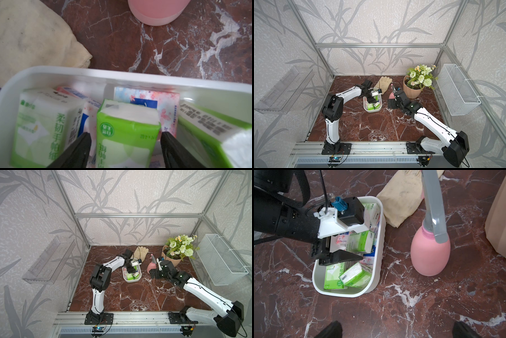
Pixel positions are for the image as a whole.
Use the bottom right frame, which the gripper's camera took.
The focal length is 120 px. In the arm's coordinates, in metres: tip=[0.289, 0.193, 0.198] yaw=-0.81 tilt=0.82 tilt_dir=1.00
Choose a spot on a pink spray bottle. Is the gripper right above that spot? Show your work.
Pink spray bottle: at (429, 254)
Spot straight below the gripper: (418, 310)
Gap right in the image ≈ 0.033 m
Gap up in the image ≈ 0.086 m
Image right, in the arm's axes = (cos(yaw), sin(yaw)) = (cos(-0.81), sin(-0.81)) = (0.689, -0.724)
Image up, in the arm's axes = (-sin(yaw), cos(yaw)) = (0.724, 0.689)
Move = gap right × image right + gap up × image up = 0.033 × (0.689, -0.724) + 0.086 × (0.724, 0.689) = (0.085, 0.035) m
Goal = tip + move = (0.289, 0.193) + (0.085, 0.035) = (0.374, 0.228) m
Length of the move = √(0.085² + 0.035²) = 0.092 m
Lined up (within 0.02 m)? 0.092 ≥ 0.02, so no
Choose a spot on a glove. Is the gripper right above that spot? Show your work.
Glove: at (401, 194)
Spot straight below the gripper: (418, 310)
Gap right in the image ≈ -0.032 m
Gap up in the image ≈ 0.310 m
Image right, in the arm's axes = (cos(yaw), sin(yaw)) = (cos(-0.81), sin(-0.81)) = (0.689, -0.724)
Image up, in the arm's axes = (-sin(yaw), cos(yaw)) = (0.724, 0.689)
Move = gap right × image right + gap up × image up = -0.032 × (0.689, -0.724) + 0.310 × (0.724, 0.689) = (0.202, 0.237) m
Goal = tip + move = (0.289, 0.193) + (0.202, 0.237) = (0.491, 0.430) m
Length of the move = √(0.202² + 0.237²) = 0.311 m
Lined up (within 0.02 m)? 0.311 ≥ 0.02, so no
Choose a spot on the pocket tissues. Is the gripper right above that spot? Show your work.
Pocket tissues: at (353, 276)
Spot straight below the gripper: (418, 310)
Gap right in the image ≈ -0.125 m
Gap up in the image ≈ 0.062 m
Image right, in the arm's axes = (cos(yaw), sin(yaw)) = (cos(-0.81), sin(-0.81)) = (0.689, -0.724)
Image up, in the arm's axes = (-sin(yaw), cos(yaw)) = (0.724, 0.689)
Move = gap right × image right + gap up × image up = -0.125 × (0.689, -0.724) + 0.062 × (0.724, 0.689) = (-0.041, 0.133) m
Goal = tip + move = (0.289, 0.193) + (-0.041, 0.133) = (0.248, 0.326) m
Length of the move = √((-0.041)² + 0.133²) = 0.139 m
Lined up (within 0.02 m)? 0.139 ≥ 0.02, so no
